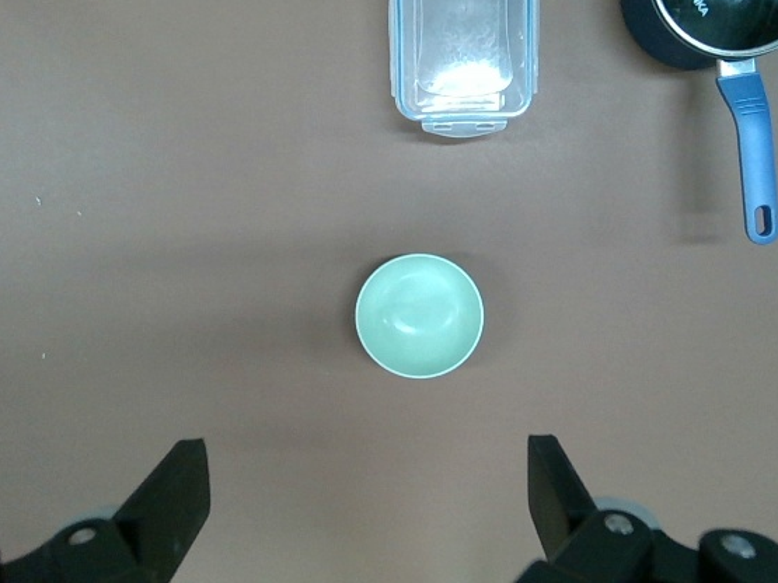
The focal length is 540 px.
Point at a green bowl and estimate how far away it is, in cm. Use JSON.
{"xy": [421, 313], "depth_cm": 61.6}
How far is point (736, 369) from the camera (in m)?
0.614
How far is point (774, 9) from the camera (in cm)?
50.3
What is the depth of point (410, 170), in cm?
59.9
